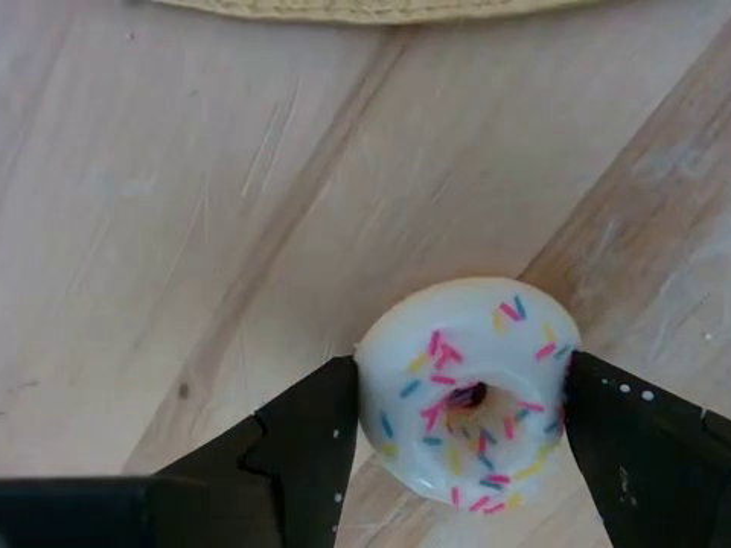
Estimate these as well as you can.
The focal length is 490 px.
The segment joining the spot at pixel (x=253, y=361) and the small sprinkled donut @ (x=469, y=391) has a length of 47 mm.
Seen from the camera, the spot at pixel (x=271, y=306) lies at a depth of 104 mm.
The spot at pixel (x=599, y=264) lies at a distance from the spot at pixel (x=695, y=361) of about 34 mm.
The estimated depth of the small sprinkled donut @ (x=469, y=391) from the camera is 100 mm.
